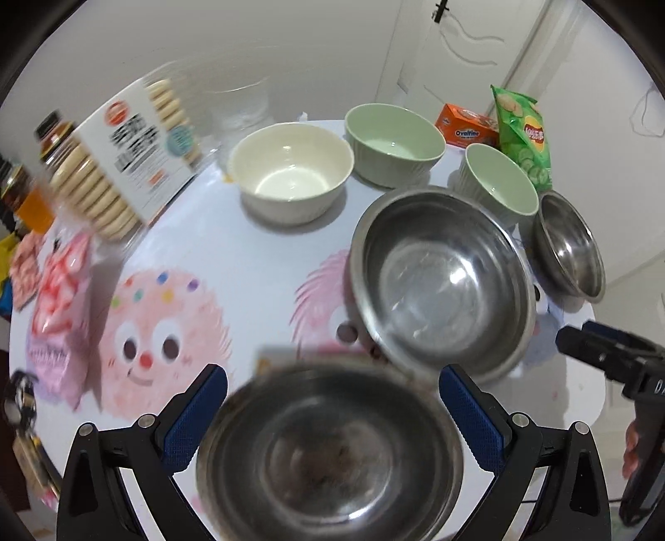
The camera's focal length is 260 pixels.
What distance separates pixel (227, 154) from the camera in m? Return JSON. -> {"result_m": 0.235}
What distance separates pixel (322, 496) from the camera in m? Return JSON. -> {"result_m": 0.166}
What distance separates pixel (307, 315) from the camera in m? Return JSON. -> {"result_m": 0.219}
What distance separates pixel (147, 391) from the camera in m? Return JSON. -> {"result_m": 0.176}
